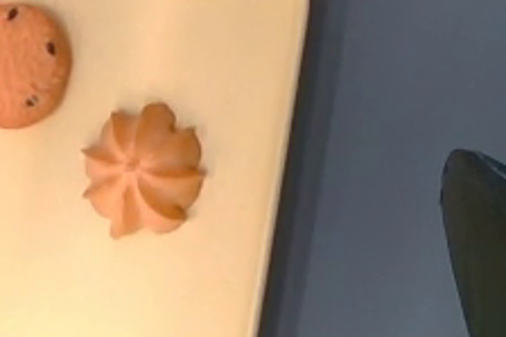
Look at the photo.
Reading the picture downward from its upper edge, which comes last, the brown round cookie at (14, 55) or the flower-shaped cookie at (145, 177)?
the flower-shaped cookie
Starting at the flower-shaped cookie at (145, 177) in the picture, which horizontal direction leads away from the brown round cookie at (14, 55), right or left?
right
If I pad the canvas so the flower-shaped cookie at (145, 177) ends up centred, which side needs the extra padding, left or right?
left
If you covered the right half of this photo with your hand, would most of the brown round cookie at (14, 55) still be visible?
yes
